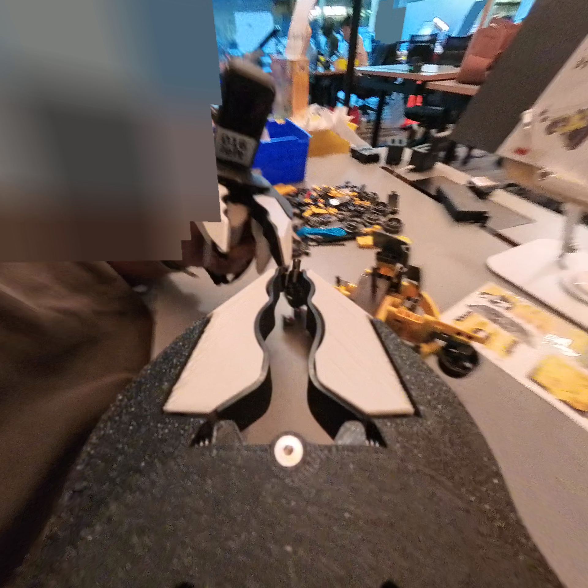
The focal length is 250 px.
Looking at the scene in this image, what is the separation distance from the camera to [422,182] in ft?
2.048

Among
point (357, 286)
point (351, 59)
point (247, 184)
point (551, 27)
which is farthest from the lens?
point (351, 59)

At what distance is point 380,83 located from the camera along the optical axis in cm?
239.9

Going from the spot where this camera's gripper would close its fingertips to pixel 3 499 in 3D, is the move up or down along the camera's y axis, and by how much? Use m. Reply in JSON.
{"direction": "down", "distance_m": 0.143}

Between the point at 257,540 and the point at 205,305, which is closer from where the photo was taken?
the point at 257,540

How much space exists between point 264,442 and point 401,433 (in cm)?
20.4

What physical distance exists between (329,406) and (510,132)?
1.460ft

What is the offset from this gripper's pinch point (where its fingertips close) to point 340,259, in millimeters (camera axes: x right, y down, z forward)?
(78, -43, 261)

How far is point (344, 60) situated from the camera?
11.337 ft

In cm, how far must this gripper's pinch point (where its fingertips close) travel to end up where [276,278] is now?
3.2

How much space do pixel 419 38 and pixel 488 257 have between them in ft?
19.089

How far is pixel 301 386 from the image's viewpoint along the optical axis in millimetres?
263

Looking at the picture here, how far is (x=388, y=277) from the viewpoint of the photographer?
0.259m

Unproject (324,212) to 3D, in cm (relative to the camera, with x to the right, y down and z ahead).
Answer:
(6.3, -17.2, 51.8)

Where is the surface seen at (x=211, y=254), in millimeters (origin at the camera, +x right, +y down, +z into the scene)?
(-85, -41, 254)

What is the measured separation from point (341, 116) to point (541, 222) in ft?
2.076

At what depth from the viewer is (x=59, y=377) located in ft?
0.716

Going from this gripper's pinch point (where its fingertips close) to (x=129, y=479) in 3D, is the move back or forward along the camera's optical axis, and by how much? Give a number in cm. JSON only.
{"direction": "back", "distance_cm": 10.2}

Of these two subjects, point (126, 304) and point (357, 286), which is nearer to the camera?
point (357, 286)

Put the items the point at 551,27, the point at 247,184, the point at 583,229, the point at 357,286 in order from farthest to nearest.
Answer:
the point at 583,229, the point at 551,27, the point at 357,286, the point at 247,184

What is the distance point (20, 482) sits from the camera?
0.164 m

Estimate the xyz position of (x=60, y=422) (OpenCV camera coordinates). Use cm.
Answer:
(-18.9, 10.4, 19.9)

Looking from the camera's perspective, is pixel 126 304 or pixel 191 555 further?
pixel 126 304

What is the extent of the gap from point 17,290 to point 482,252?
1.964ft

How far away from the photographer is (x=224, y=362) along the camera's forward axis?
0.251 feet

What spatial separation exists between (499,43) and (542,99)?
1.996 meters

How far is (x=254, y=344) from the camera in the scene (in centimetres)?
8.3
